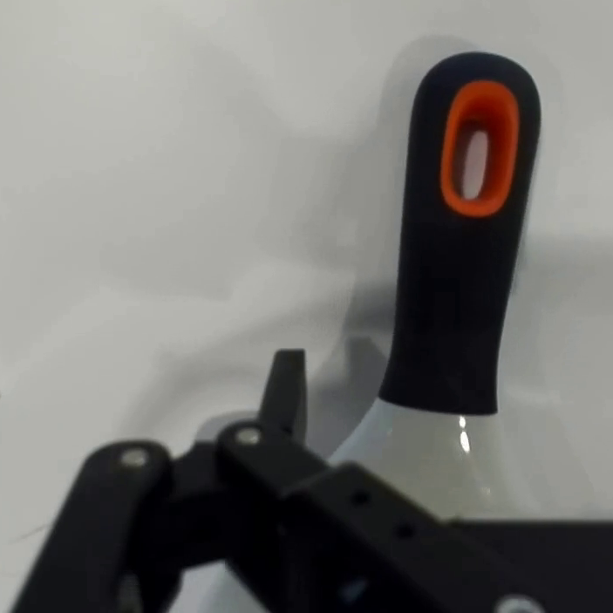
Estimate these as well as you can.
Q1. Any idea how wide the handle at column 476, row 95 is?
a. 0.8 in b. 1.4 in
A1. b.

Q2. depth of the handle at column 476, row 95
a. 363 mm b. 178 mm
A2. b.

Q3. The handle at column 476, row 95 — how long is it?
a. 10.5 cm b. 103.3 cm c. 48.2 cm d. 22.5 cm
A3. a.

